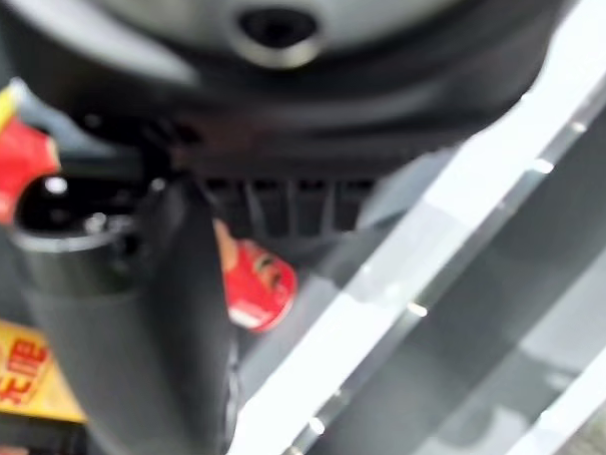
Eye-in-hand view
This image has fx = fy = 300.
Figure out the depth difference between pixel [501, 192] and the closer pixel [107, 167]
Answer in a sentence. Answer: Pixel [501, 192] sits 10.1 centimetres further back.
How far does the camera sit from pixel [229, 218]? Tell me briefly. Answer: About 8.9 centimetres.
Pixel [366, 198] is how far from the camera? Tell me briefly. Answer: Somewhere near 8.5 centimetres.
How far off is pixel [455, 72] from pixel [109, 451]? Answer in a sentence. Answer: It comes to 10.6 centimetres.
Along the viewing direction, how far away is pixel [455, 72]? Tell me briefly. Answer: Close to 4.5 centimetres.
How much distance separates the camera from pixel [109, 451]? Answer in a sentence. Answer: The camera is 7.1 centimetres from pixel [109, 451].
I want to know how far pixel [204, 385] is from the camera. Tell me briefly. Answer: Approximately 7.3 centimetres.
